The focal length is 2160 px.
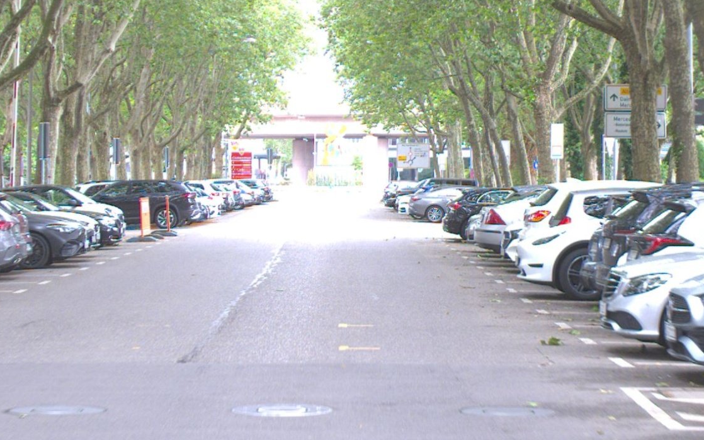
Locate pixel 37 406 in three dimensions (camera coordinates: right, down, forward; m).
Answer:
(-2.21, 1.30, 15.12)

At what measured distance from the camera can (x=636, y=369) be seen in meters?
17.9

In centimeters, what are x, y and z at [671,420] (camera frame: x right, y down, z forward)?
(210, 131, 1422)

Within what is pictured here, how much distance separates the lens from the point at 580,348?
2022cm

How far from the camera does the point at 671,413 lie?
48.0ft

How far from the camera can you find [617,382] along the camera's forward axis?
16640mm

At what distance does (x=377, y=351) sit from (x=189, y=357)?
182 centimetres

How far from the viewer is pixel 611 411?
14.7 meters

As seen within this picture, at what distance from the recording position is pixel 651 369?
18043 millimetres

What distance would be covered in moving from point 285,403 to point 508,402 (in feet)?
5.18

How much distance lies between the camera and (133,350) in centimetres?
1989

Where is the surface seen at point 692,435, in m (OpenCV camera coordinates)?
(2.10, 1.32, 13.35)

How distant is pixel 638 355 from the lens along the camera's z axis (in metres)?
19.7

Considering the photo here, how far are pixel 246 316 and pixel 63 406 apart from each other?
9913mm

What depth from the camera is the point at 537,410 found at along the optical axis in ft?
48.3
